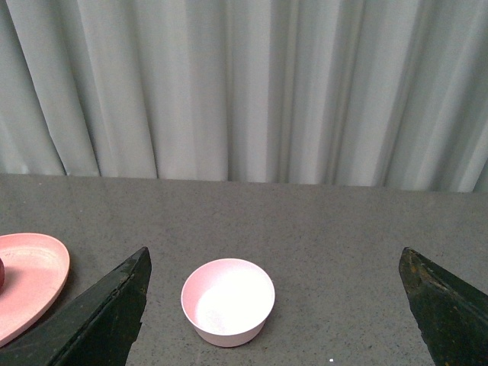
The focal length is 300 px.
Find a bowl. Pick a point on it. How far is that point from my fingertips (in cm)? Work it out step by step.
Where the fingertips would meet: at (268, 254), depth: about 10.0 cm
Bowl: at (227, 301), depth: about 43.4 cm
Ahead = object depth - fingertip depth = 43.4 - 10.0 = 33.4 cm
Right of the fingertips: about -3.2 cm
Down from the fingertips: about 14.2 cm
Total distance = sqrt(ahead^2 + right^2 + down^2) = sqrt(33.4^2 + (-3.2)^2 + 14.2^2) = 36.4 cm
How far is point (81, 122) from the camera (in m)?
0.689
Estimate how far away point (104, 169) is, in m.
0.765
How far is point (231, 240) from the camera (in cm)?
55.5
